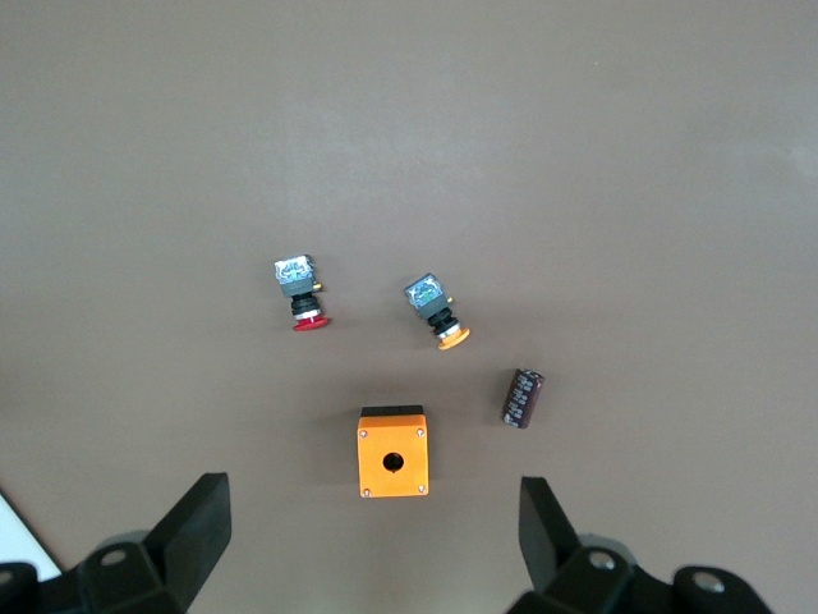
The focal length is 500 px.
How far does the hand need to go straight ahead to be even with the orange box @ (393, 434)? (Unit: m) Estimated 0.339 meters.
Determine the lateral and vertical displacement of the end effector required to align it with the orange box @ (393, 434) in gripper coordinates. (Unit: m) Move 0.006 meters to the left and 0.110 meters down.
